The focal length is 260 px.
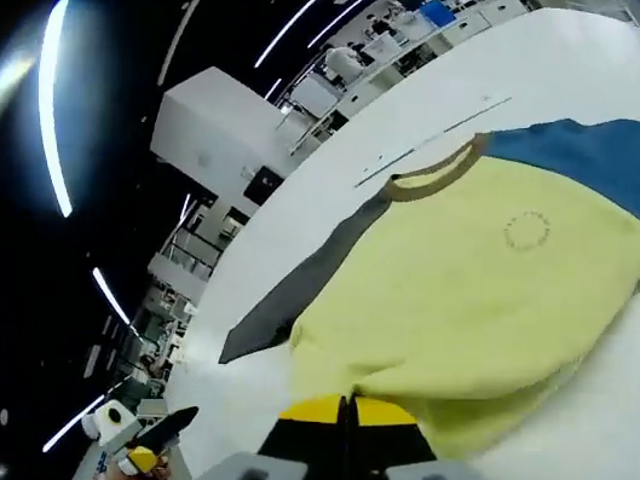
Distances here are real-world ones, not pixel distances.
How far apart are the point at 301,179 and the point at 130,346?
20.236ft

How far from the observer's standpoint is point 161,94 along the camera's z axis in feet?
7.364

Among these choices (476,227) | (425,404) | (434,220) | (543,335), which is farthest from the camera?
(434,220)

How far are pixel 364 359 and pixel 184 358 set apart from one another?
3.645 feet

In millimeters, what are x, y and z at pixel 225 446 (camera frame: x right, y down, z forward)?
(-149, 291, 261)

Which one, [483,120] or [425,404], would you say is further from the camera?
[483,120]

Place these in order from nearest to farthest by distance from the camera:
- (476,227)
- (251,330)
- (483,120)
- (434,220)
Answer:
(476,227), (434,220), (483,120), (251,330)

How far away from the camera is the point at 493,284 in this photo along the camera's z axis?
4.89 inches

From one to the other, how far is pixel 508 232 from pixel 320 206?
0.400 m

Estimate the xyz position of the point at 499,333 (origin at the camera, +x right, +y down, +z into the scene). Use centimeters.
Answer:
(9.2, 4.5, 10.1)

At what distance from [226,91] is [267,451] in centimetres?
350.5

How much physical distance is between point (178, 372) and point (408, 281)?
123.0 cm

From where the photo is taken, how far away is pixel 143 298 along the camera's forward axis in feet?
15.941

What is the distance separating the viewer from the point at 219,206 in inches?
136.06

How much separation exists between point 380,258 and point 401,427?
0.175 metres

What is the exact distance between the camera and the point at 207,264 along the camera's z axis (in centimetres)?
564.3

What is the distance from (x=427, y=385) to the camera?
102 mm

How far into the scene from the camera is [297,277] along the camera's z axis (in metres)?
0.379

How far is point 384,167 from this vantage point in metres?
0.375

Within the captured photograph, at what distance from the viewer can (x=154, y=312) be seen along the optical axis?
4.909 m

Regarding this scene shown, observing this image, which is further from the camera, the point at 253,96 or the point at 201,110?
the point at 253,96

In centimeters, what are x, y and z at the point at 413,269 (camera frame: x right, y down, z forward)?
(7.3, 2.2, 19.1)

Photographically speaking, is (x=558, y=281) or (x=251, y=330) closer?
(x=558, y=281)
